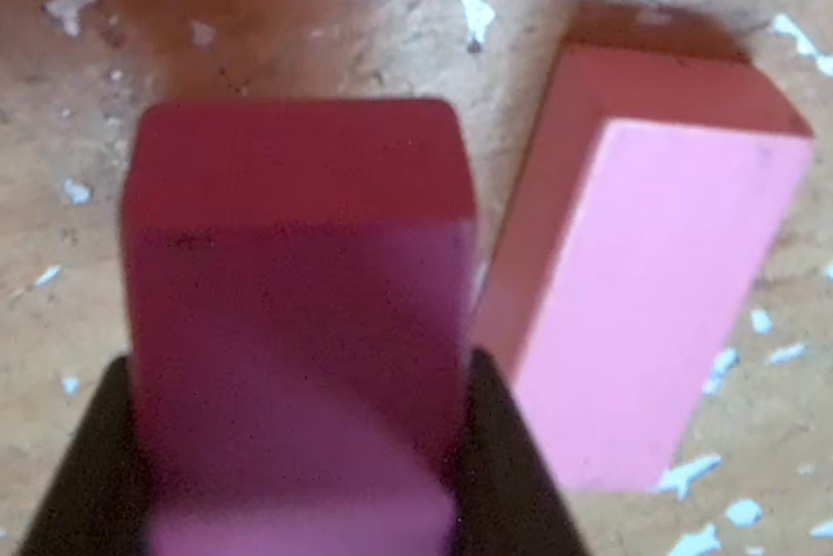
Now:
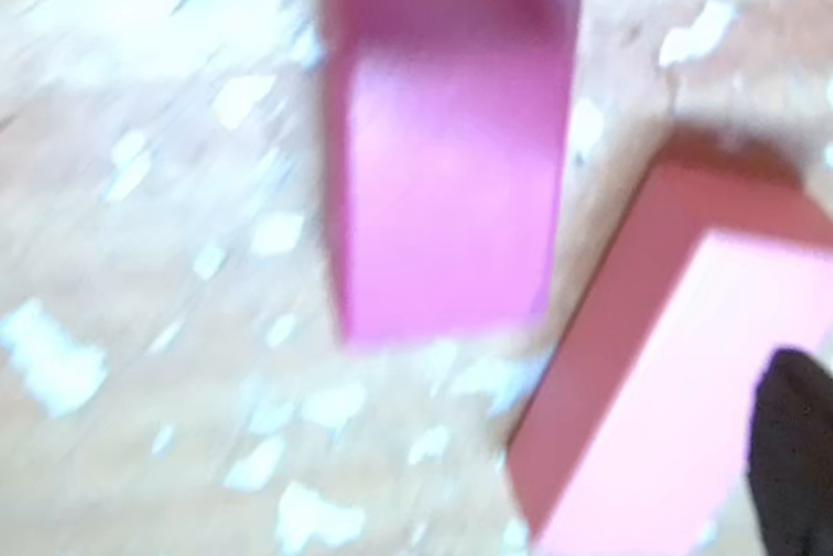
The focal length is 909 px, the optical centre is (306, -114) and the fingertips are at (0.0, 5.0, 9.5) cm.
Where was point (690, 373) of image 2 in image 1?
[621, 287]
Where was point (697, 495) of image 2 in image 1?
[657, 422]
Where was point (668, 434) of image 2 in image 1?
[612, 356]
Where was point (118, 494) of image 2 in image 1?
[37, 440]
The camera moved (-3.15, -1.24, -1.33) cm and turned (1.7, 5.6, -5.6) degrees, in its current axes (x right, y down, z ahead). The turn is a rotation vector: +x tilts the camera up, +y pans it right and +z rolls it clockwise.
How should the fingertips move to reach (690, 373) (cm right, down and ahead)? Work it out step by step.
In image 1: (621, 287)
Lens distortion: small
With the camera's turn undone = (621, 287) rotated by (-1.7, -5.6, 5.6) degrees = (487, 333)
Disparity in x = 487 - 690 = -203 px
Pixels from centre = 487 - 306 = 181 px
Depth = (focal length * move right - pixels from centre * move ahead) / disparity = (909 * (-3.15) - 181 * (-1.33)) / (-203) = (-2863.35 - (-240.73)) / (-203) = -2622.62 / (-203) = 12.9 cm
Right of the camera: about 5.5 cm
Down from the camera: about 6.5 cm
Offset = (right, down, depth) - fingertips = (5.5, 6.5, 12.9) - (0.0, 5.0, 9.5) = (5.5, 1.5, 3.4) cm
Would the fingertips close on that exact spot? no
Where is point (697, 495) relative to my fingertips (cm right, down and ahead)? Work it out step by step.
In image 1: (657, 422)
Lens distortion: small
With the camera's turn undone = (657, 422) rotated by (-1.7, -5.6, 5.6) degrees = (510, 470)
Disparity in x = 510 - 697 = -187 px
Pixels from centre = 510 - 306 = 204 px
Depth = (focal length * move right - pixels from centre * move ahead) / disparity = (909 * (-3.15) - 204 * (-1.33)) / (-187) = (-2863.35 - (-271.32)) / (-187) = -2592.03 / (-187) = 13.9 cm
Right of the camera: about 6.0 cm
Down from the camera: about 8.8 cm
Offset = (right, down, depth) - fingertips = (6.0, 8.8, 13.9) - (0.0, 5.0, 9.5) = (6.0, 3.8, 4.4) cm
Would the fingertips close on that exact spot? no
